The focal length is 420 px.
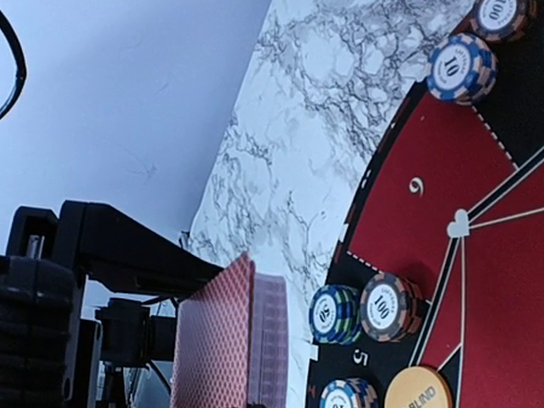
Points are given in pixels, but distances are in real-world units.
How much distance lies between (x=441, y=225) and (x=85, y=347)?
0.636 ft

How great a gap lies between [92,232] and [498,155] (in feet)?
0.635

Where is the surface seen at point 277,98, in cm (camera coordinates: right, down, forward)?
(0.7, -11.9, 46.1)

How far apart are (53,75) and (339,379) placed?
544 millimetres

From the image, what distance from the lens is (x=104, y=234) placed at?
13.6 cm

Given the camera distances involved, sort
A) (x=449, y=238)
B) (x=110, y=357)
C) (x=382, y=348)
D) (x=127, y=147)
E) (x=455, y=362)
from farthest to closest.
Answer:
(x=127, y=147) → (x=110, y=357) → (x=382, y=348) → (x=449, y=238) → (x=455, y=362)

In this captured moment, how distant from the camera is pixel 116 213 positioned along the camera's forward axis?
0.456 feet

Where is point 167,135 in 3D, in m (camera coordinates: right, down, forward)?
(-0.162, -0.107, 0.630)

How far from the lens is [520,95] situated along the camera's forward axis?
18.7cm

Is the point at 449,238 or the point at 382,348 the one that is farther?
the point at 382,348

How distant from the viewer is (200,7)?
545mm

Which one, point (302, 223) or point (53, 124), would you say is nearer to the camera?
point (302, 223)

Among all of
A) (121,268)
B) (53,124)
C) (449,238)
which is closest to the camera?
(121,268)

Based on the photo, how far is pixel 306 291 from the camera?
33.8 cm

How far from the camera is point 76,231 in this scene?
132 millimetres

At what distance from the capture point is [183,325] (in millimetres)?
169

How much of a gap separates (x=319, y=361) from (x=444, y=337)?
116mm

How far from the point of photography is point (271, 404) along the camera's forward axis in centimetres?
10.9

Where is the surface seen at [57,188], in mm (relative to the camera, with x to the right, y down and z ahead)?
(-347, -26, 615)

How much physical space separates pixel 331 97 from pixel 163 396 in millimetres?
559

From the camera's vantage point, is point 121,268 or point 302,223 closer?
point 121,268

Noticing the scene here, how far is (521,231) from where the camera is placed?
0.579ft

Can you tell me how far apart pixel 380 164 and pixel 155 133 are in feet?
1.419
